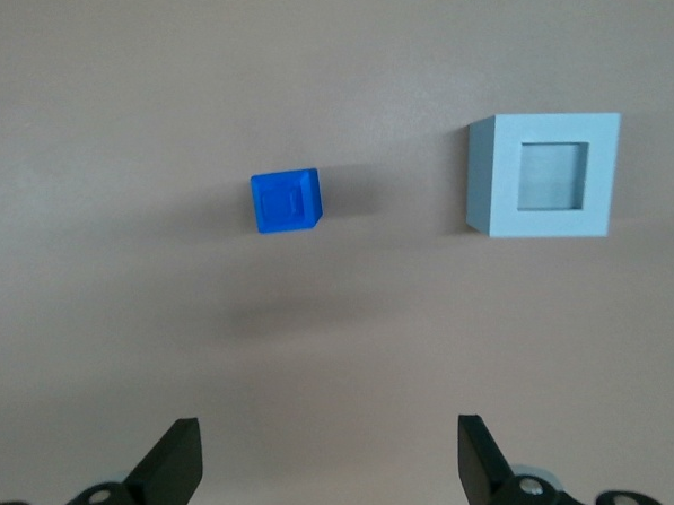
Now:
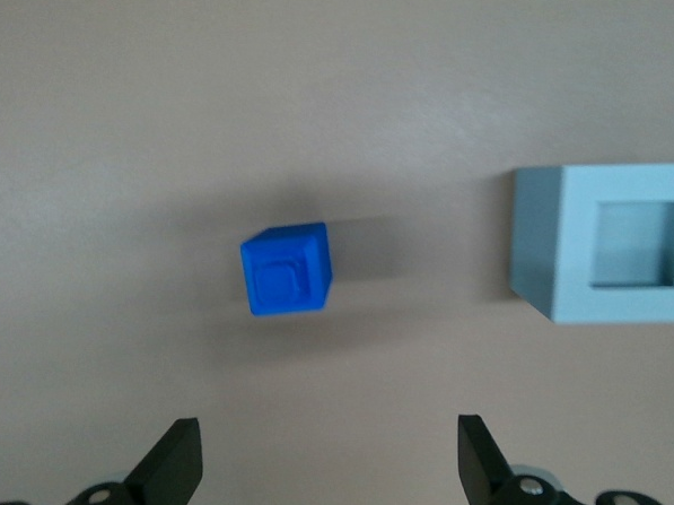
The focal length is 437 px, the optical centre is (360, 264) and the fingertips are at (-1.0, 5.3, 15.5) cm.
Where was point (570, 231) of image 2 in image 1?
[501, 165]
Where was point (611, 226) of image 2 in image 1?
[534, 163]
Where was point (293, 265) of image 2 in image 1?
[291, 191]
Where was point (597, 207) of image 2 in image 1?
[521, 147]
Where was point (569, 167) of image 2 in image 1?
[499, 115]
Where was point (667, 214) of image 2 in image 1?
[577, 154]
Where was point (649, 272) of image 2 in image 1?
[564, 200]
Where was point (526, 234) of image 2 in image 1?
[475, 174]
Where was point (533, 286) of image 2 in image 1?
[479, 214]
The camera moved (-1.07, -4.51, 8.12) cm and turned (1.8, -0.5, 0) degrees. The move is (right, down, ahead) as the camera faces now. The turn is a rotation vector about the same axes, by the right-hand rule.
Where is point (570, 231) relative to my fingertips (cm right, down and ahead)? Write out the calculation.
Same point in image 1: (501, 165)
Lens distortion: small
Corrected for the turn = (501, 165) rotated by (-1.8, 0.5, 0) degrees = (504, 179)
Shift in x = 504 - 570 = -66 px
Pixels from centre = 504 - 360 = 144 px
Depth = (focal length * move right - pixels from centre * move ahead) / shift = (437 * (-1.07) - 144 * 8.12) / (-66) = (-467.59 - 1169.28) / (-66) = -1636.87 / (-66) = 24.8 cm
Right of the camera = (x - centre x) * depth / focal length = (570 - 360) * 24.8 / 437 = 11.9 cm
Down from the camera = (y - centre y) * depth / focal length = (231 - 264) * 24.8 / 437 = -1.9 cm
Offset = (right, down, depth) - fingertips = (11.9, -1.9, 24.8) - (-1.0, 5.3, 15.5) = (12.9, -7.2, 9.3) cm
Is that point where the fingertips would close? no
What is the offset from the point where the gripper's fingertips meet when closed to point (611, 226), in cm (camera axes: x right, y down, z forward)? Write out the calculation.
Same point in image 1: (534, 163)
Lens distortion: small
Corrected for the turn = (534, 163) rotated by (-1.8, 0.5, 0) degrees = (537, 177)
Shift in x = 537 - 611 = -74 px
Pixels from centre = 537 - 360 = 177 px
Depth = (focal length * move right - pixels from centre * move ahead) / shift = (437 * (-1.07) - 177 * 8.12) / (-74) = (-467.59 - 1437.24) / (-74) = -1904.83 / (-74) = 25.7 cm
Right of the camera ≈ 14.9 cm
Down from the camera ≈ -2.2 cm
Offset = (right, down, depth) - fingertips = (14.9, -2.2, 25.7) - (-1.0, 5.3, 15.5) = (15.9, -7.5, 10.2) cm
Is that point where the fingertips would close? no
